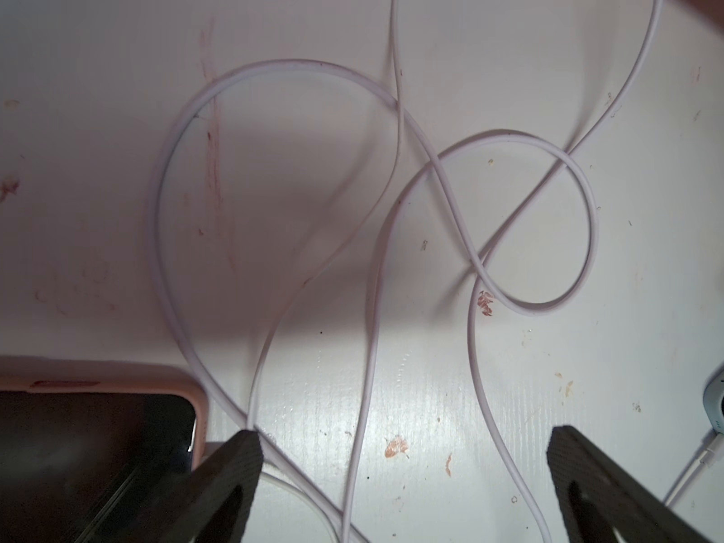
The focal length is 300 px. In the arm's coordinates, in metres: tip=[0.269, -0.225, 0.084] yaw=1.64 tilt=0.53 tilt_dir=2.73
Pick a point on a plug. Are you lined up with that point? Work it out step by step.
Plug: at (716, 442)
Spot straight below the gripper: (371, 368)
Gap right in the picture ≈ 0.255 m
Gap up in the picture ≈ -0.072 m
Picture right, in the arm's axes = (cos(yaw), sin(yaw)) = (cos(1.64), sin(1.64)) = (-0.069, 0.998)
Picture up, in the arm's axes = (-sin(yaw), cos(yaw)) = (-0.998, -0.069)
Move = gap right × picture right + gap up × picture up = 0.255 × (-0.069, 0.998) + (-0.072) × (-0.998, -0.069) = (0.054, 0.259) m
Target = tip + move = (0.269, -0.225) + (0.054, 0.259) = (0.323, 0.034) m
Distance to move = √(0.054² + 0.259²) = 0.265 m
Lined up (within 0.02 m)? 0.265 ≥ 0.02, so no
